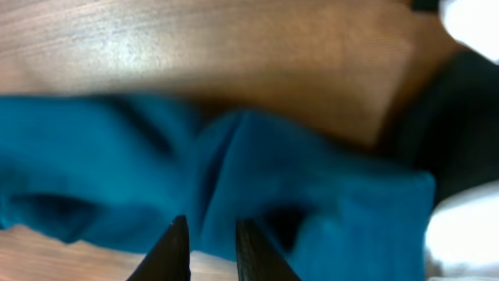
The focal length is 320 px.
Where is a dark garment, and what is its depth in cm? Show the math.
Position in the image: (463, 135)
Edges: (460, 54), (460, 190)
Apparent size = 190 - 54 = 136 px
Real size ≈ 8.8 cm
Distance = focal length · real size / apparent size = 320 · 8.8 / 136 = 20.7 cm
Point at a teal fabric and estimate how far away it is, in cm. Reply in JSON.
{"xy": [82, 168], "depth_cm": 35.1}
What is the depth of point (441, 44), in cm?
22.5
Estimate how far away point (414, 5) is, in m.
0.211
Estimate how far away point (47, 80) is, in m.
0.360
